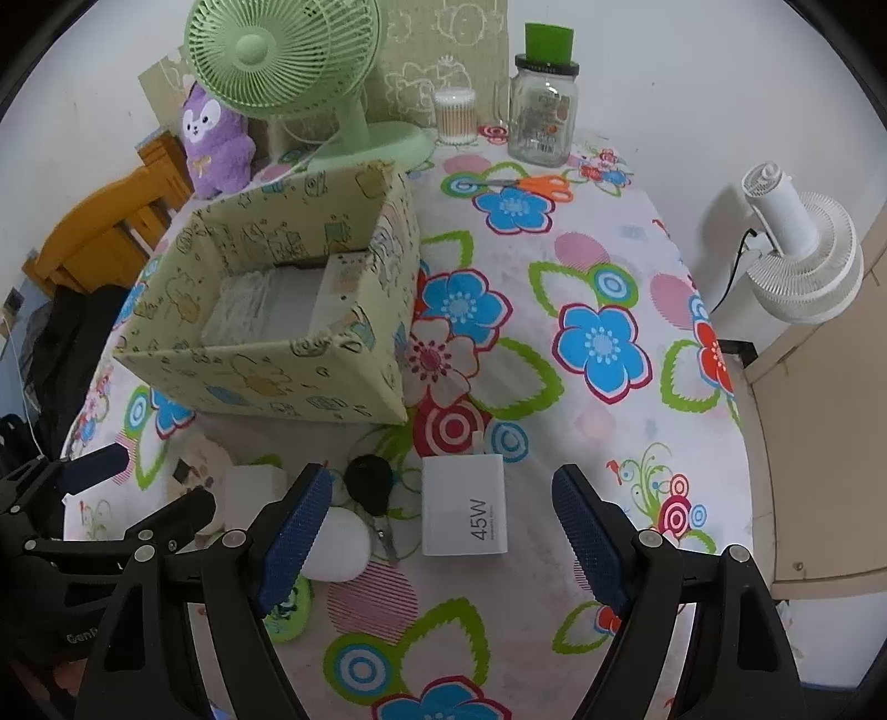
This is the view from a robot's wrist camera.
(1) Which is nearer in depth, the white square block at pixel (x=463, y=488) or the yellow patterned box at pixel (x=340, y=373)?
Solution: yellow patterned box
(2) Can I get the width of the white square block at pixel (x=463, y=488) (m)? No need to be exact. Just the number.
Solution: 0.05
